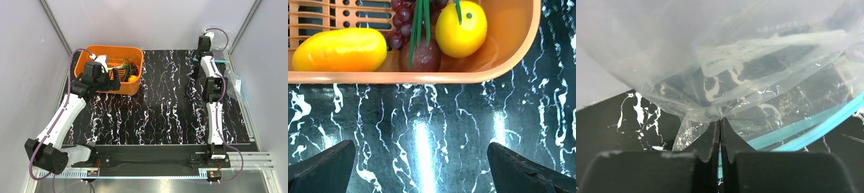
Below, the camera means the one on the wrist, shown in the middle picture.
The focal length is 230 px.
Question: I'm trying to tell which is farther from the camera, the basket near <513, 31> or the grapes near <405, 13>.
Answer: The grapes

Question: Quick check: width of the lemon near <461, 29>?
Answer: ~0.062 metres

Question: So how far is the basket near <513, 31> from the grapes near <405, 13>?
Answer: ~0.134 metres

